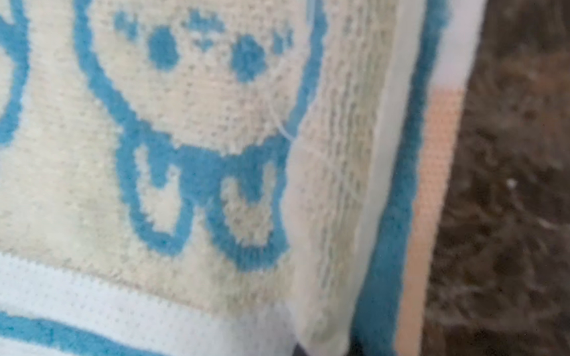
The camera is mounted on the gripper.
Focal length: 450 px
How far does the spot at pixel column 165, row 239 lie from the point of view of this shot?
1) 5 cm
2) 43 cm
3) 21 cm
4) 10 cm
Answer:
4
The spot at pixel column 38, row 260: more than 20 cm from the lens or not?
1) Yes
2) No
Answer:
2
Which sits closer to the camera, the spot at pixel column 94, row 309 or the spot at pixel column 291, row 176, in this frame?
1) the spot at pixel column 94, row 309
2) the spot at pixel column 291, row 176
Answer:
2
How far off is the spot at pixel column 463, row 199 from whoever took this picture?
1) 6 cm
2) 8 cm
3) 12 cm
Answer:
2
